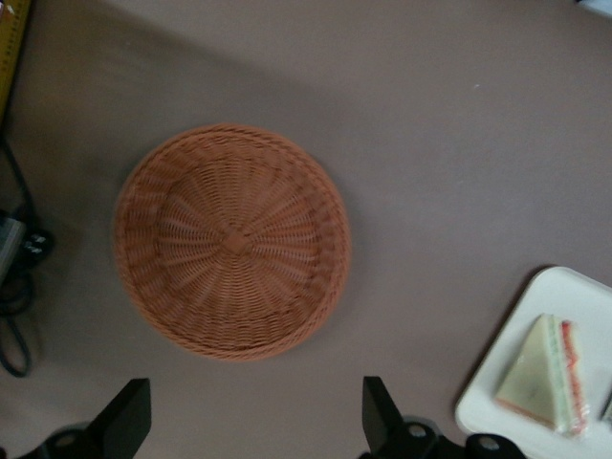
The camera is 49.1 cm above the table.
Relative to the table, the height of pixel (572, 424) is 4.8 cm.
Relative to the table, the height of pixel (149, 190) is 3.5 cm.
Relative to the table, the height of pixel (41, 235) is 1.5 cm.
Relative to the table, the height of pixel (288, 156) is 5.4 cm.
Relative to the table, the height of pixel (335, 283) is 5.6 cm.
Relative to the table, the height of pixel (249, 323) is 1.9 cm.
